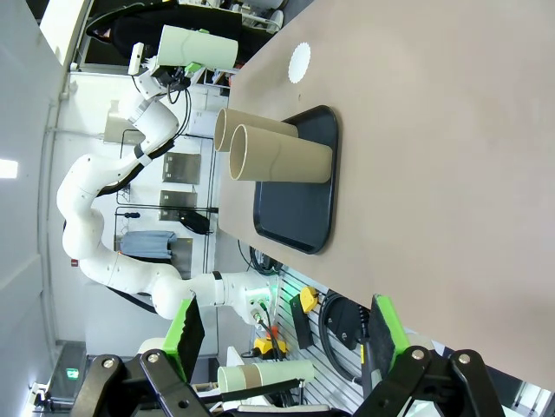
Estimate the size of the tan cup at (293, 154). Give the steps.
Actual size ≈ 16.6 cm
Opposite edges: (230, 152), (331, 156)
Apparent size = sqrt((331 - 230)^2 + (156 - 152)^2) = 101 px
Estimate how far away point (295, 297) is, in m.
0.871
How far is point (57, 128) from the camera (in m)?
3.491
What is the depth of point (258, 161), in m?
0.444
